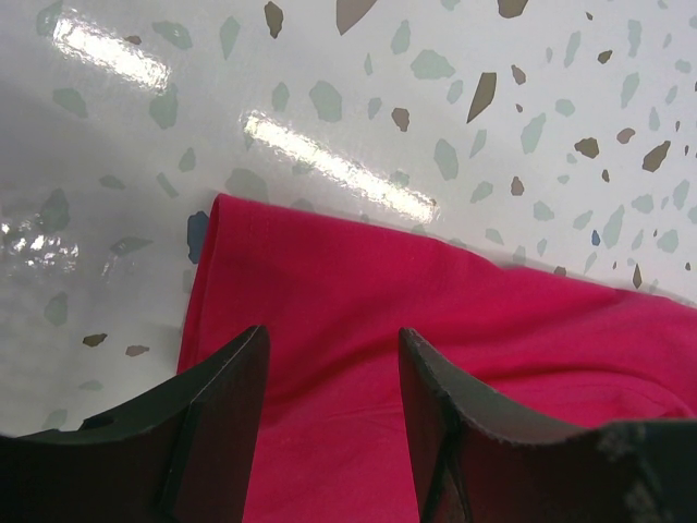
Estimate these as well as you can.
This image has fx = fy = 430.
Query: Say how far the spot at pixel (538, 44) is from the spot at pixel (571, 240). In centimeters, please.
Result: 11.1cm
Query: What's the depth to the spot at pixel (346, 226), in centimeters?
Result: 19.4cm
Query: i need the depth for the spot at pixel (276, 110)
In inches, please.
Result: 6.9in
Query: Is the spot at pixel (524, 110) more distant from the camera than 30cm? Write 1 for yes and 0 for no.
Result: 0
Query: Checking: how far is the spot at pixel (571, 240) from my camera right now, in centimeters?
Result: 25.3cm
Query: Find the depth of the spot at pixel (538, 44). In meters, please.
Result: 0.210m
